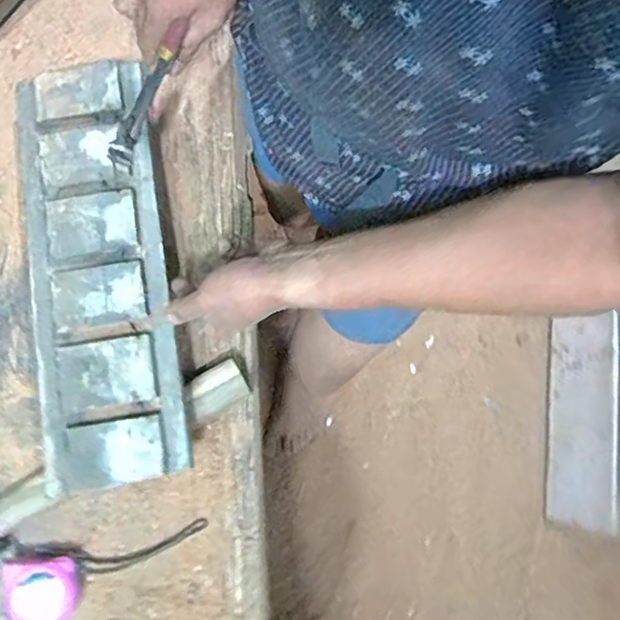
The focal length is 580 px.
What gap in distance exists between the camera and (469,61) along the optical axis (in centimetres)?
29.2

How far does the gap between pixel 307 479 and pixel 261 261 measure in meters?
0.894

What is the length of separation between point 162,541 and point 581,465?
0.998m

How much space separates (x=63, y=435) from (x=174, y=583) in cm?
19.3

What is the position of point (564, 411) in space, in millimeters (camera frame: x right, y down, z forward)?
(553, 223, 1331)

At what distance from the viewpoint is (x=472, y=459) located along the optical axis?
1.324m

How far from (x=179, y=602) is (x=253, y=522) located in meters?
0.105

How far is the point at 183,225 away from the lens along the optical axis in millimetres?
646

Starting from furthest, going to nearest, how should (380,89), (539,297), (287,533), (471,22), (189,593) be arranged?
(287,533), (189,593), (539,297), (380,89), (471,22)

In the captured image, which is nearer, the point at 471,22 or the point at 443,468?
the point at 471,22

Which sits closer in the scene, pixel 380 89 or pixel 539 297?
pixel 380 89

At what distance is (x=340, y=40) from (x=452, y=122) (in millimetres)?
84

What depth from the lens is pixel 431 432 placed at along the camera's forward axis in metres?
1.326

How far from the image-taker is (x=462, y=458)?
1325 millimetres

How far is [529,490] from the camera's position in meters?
1.308

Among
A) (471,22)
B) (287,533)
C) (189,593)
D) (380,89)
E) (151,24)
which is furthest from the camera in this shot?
(287,533)

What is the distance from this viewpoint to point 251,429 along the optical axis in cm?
62.6

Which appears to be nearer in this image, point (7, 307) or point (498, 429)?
point (7, 307)

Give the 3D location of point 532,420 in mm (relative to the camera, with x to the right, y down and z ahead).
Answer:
(487, 243, 1333)

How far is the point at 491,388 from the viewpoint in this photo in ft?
4.400

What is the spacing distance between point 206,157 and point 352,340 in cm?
26.8

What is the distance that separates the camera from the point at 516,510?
130.1 cm

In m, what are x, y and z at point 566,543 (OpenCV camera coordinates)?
(0.552, 0.505, 1.321)
